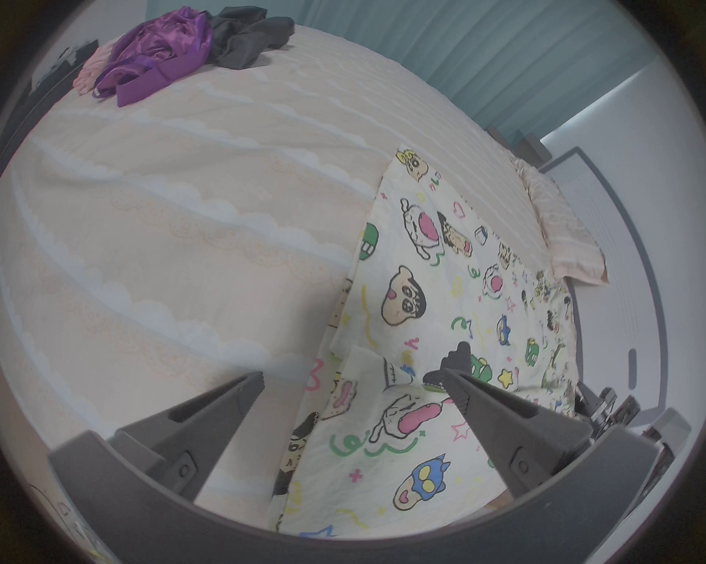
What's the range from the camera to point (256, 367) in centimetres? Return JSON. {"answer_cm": 9}
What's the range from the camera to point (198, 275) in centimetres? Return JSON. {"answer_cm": 9}
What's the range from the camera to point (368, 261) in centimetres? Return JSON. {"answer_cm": 14}
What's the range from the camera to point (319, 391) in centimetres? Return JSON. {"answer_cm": 10}
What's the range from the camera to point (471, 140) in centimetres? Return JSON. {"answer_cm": 46}
